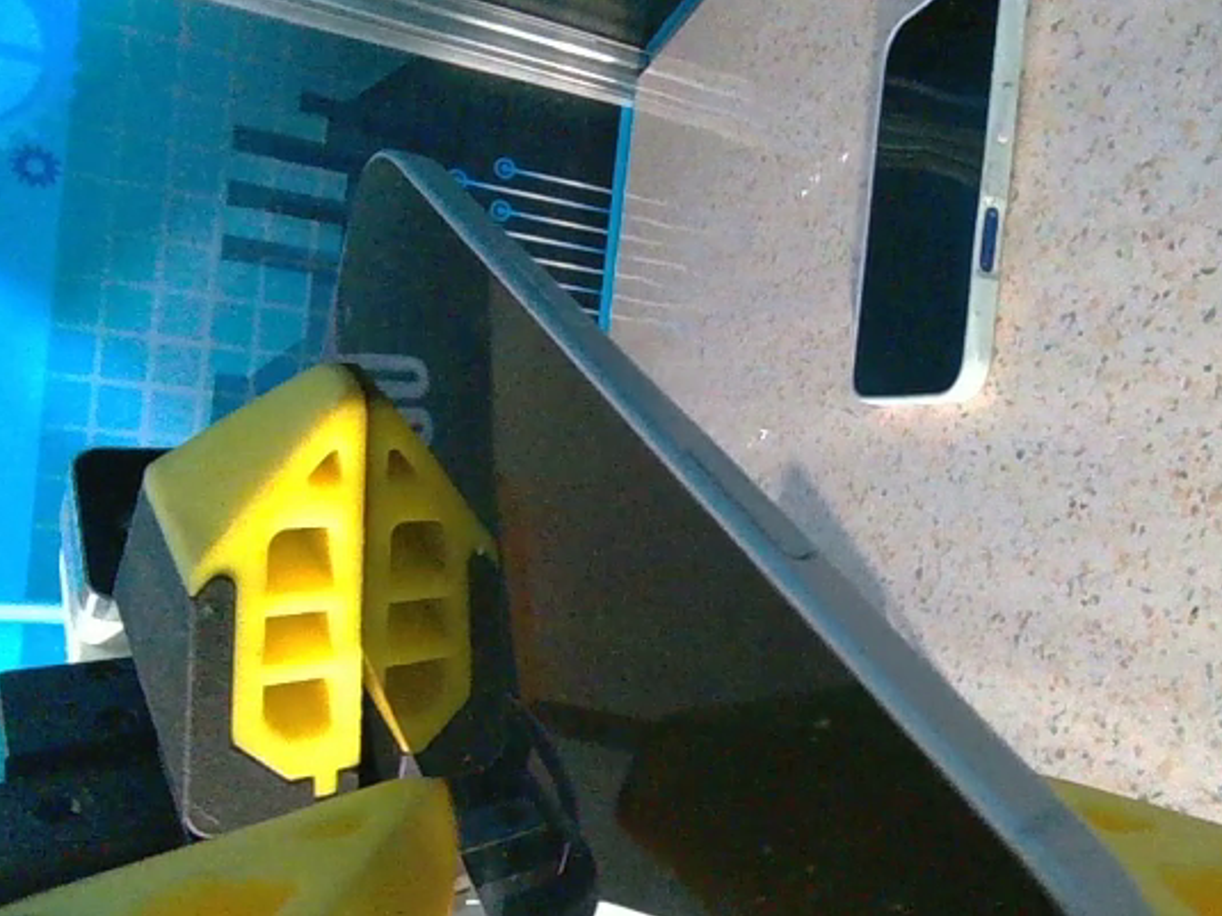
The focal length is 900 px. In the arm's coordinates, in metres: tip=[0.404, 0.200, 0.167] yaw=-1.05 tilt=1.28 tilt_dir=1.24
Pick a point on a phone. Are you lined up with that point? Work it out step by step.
Phone: at (955, 53)
Spot straight below the gripper: (720, 823)
Error right in the picture ~ -0.096 m (as if seen from straight overhead; perspective puts the point's pixel right of the landing spot)
Error up in the picture ~ 0.252 m
Picture right, in the arm's axes = (cos(yaw), sin(yaw)) = (cos(-1.05), sin(-1.05)) = (0.498, -0.867)
Picture up, in the arm's axes = (-sin(yaw), cos(yaw)) = (0.867, 0.498)
Move = error right * picture right + error up * picture up = -0.096 * (0.498, -0.867) + 0.252 * (0.867, 0.498) = (0.171, 0.209) m
Target = tip + move = (0.404, 0.200) + (0.171, 0.209) = (0.575, 0.409) m
Distance to move = sqrt(0.171**2 + 0.209**2) = 0.270 m
Lined up (within 0.02 m)? 0.270 >= 0.02, so no
